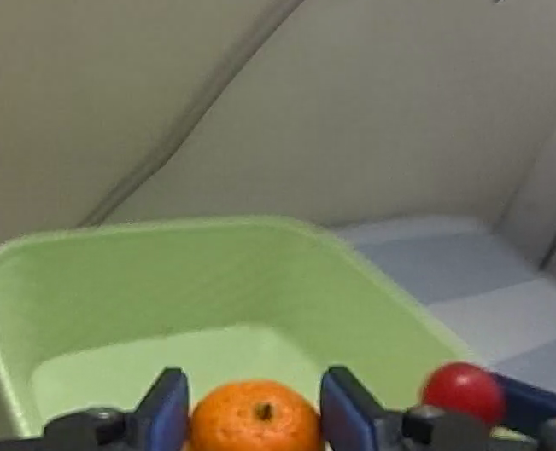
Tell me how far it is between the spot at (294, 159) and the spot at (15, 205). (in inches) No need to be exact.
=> 7 in.
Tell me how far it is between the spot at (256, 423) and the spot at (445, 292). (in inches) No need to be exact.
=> 11 in.
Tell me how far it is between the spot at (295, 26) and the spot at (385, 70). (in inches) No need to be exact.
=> 3 in.
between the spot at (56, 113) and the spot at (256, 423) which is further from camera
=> The spot at (56, 113).
